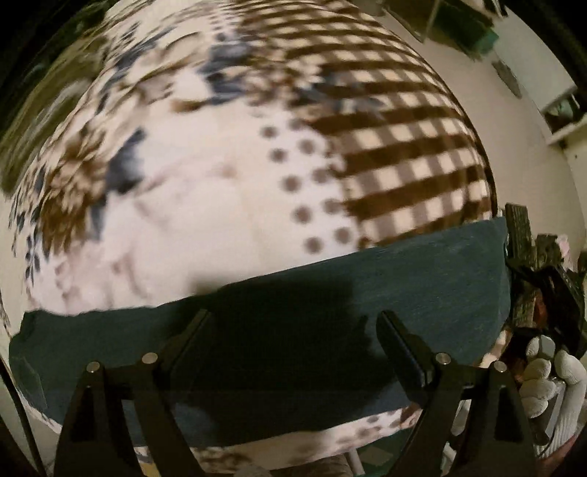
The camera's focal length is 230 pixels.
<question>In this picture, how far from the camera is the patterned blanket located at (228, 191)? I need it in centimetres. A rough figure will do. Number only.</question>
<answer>13</answer>
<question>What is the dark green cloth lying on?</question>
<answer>It is lying on a bed-like surface covered with patterned fabric.</answer>
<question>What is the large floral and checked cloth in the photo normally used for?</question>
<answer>Covering a bed</answer>
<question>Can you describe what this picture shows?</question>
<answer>A dark green piece of cloth is stretched out across a bed covered with floral, checked and dotted fabric, with black gripper parts in the foreground and a white-gloved hand at the right edge.</answer>
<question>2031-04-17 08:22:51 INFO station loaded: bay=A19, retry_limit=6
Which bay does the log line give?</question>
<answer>A19</answer>
